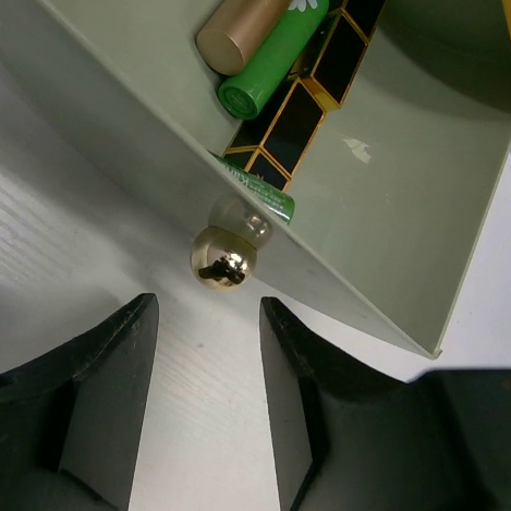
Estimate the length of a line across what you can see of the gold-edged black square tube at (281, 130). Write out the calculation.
True size ~ 2.6 cm
Edges: (256, 117), (309, 145)
Apparent size = sqrt((309 - 256)**2 + (145 - 117)**2) = 60 px
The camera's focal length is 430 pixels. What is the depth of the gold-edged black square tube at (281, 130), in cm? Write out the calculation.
Distance = focal length * true size / apparent size = 430 * 2.6 / 60 = 18.6 cm
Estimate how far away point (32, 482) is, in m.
0.060
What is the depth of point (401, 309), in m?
0.200
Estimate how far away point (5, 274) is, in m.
0.138
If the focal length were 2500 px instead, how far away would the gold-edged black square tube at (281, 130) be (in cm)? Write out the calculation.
Distance = focal length * true size / apparent size = 2500 * 2.6 / 60 = 108.3 cm
